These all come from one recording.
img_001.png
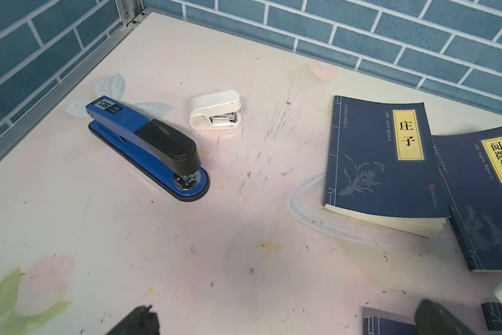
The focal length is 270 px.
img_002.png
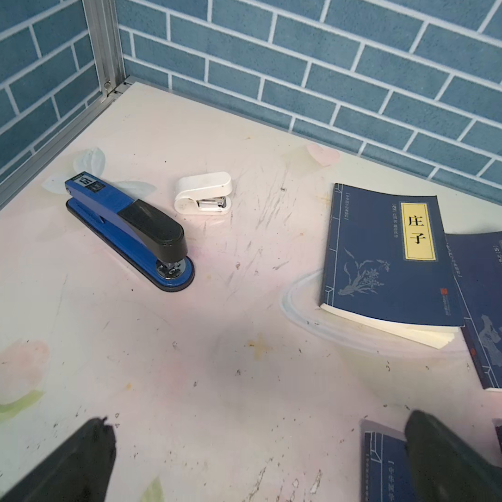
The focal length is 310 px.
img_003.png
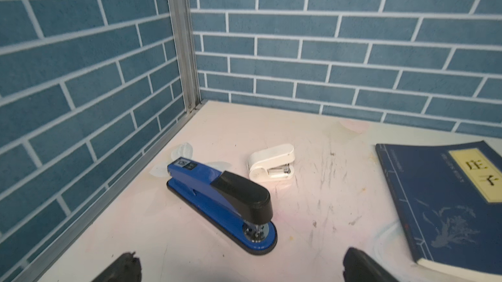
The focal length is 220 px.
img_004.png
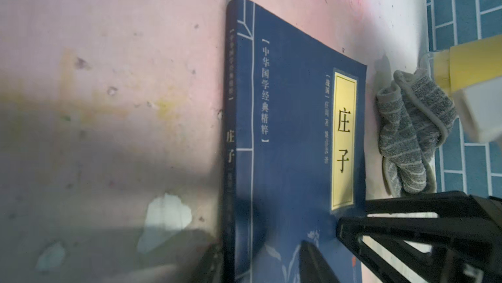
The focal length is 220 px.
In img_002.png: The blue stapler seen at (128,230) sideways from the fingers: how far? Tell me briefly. 11.9cm left.
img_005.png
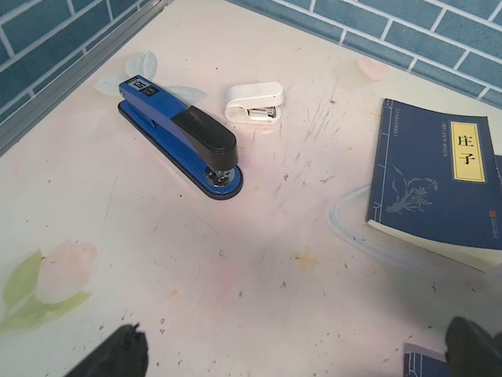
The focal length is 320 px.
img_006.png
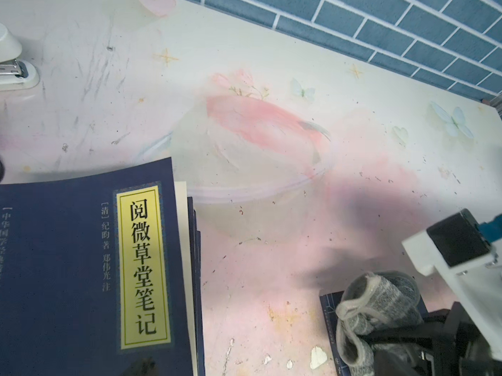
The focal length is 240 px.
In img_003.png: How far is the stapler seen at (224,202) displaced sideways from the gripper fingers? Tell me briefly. Best guess: 1.8cm left.
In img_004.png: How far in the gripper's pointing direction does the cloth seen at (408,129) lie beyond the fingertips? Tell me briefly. Around 15.5cm to go.
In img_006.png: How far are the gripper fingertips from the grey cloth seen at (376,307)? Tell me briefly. 14.8cm.
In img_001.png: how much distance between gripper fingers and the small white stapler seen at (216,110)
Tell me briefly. approx 26.8cm
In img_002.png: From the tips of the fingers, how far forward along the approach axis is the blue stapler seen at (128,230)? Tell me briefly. Roughly 19.5cm.
